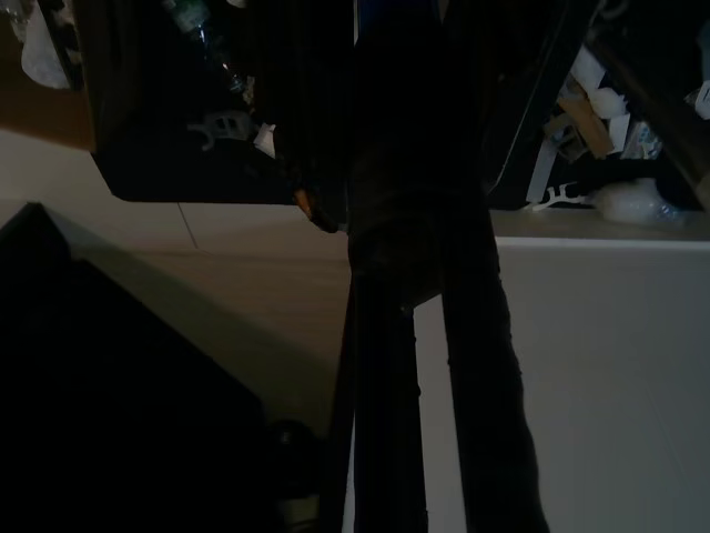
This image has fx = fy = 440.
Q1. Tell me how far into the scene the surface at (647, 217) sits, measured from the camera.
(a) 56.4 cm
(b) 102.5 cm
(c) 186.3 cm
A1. (a) 56.4 cm

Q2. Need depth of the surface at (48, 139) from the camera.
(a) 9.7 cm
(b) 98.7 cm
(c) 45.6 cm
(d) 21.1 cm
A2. (c) 45.6 cm

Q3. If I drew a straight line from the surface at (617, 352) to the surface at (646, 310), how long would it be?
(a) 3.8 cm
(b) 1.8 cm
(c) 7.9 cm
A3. (c) 7.9 cm

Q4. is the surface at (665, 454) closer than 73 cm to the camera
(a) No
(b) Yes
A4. (b) Yes

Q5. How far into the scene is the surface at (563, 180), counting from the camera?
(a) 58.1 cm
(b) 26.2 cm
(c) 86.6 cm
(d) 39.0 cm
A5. (a) 58.1 cm

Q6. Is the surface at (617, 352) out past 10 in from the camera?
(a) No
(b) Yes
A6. (b) Yes

